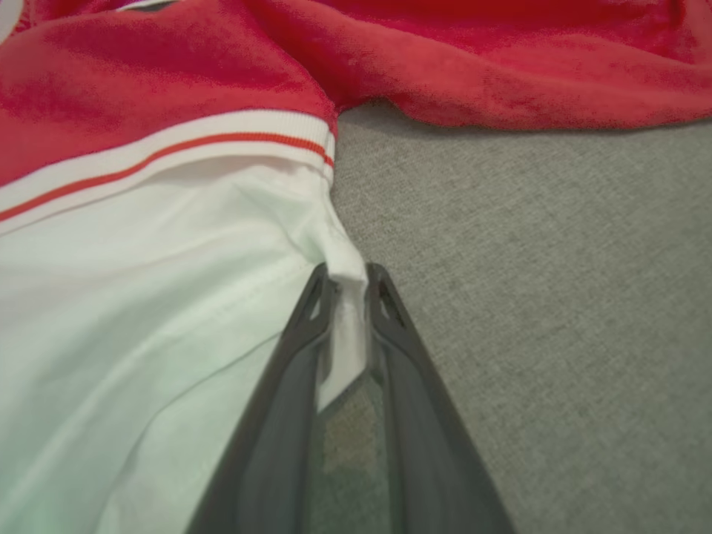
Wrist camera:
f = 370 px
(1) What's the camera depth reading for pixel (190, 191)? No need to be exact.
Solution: 11 cm
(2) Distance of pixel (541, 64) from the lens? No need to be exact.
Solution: 16 cm
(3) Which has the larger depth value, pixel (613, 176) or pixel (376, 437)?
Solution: pixel (613, 176)
